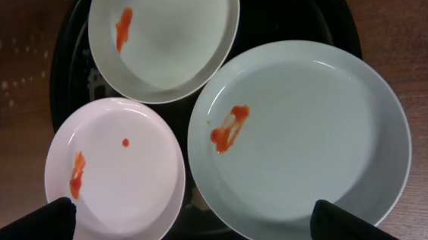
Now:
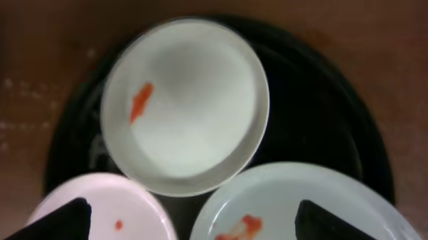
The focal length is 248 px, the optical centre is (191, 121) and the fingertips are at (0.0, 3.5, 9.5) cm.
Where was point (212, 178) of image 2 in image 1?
[198, 80]
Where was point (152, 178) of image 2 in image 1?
[145, 94]
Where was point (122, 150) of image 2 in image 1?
[115, 75]
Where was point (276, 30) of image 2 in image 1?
out of view
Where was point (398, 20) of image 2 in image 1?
out of view
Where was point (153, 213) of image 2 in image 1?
[152, 125]
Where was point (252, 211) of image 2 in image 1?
[239, 102]
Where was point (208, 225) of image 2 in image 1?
[202, 123]
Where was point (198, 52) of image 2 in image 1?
out of view
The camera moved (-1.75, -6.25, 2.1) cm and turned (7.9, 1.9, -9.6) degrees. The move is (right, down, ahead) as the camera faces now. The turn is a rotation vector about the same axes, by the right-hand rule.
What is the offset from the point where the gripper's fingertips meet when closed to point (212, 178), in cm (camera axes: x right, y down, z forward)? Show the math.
Same point in image 1: (198, 80)
Lens distortion: small
Without the rotation = (198, 80) rotated by (-7.9, -1.9, 9.6) degrees = (194, 115)
Parallax in y = 115 − 178 = -63 px
Pixels from centre = 115 − 121 = -6 px
Depth = (focal length × move down − pixels from centre × move ahead) ÷ parallax = (248 × (-6.25) − (-6) × 2.1) ÷ (-63) = (-1550 − (-12.6)) ÷ (-63) = -1537.4 ÷ (-63) = 24.4 cm
Right of the camera = (x − centre x) × depth ÷ focal length = (212 − 191) × 24.4 ÷ 248 = 2.1 cm
Down from the camera = (y − centre y) × depth ÷ focal length = (178 − 121) × 24.4 ÷ 248 = 5.6 cm
Offset = (right, down, depth) − fingertips = (2.1, 5.6, 24.4) − (0.0, 3.5, 9.5) = (2.1, 2.1, 14.9) cm
Would closing now pinch that exact spot? no
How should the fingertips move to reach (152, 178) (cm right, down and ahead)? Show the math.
Same point in image 1: (145, 94)
Lens distortion: small
Without the rotation = (145, 94) rotated by (-7.9, -1.9, 9.6) degrees = (139, 120)
Parallax in y = 120 − 178 = -58 px
Pixels from centre = 120 − 121 = -1 px
Depth = (focal length × move down − pixels from centre × move ahead) ÷ parallax = (248 × (-6.25) − (-1) × 2.1) ÷ (-58) = (-1550 − (-2.1)) ÷ (-58) = -1547.9 ÷ (-58) = 26.7 cm
Right of the camera = (x − centre x) × depth ÷ focal length = (152 − 191) × 26.7 ÷ 248 = -4.2 cm
Down from the camera = (y − centre y) × depth ÷ focal length = (178 − 121) × 26.7 ÷ 248 = 6.1 cm
Offset = (right, down, depth) − fingertips = (-4.2, 6.1, 26.7) − (0.0, 3.5, 9.5) = (-4.2, 2.6, 17.2) cm
Would closing now pinch that exact spot? no
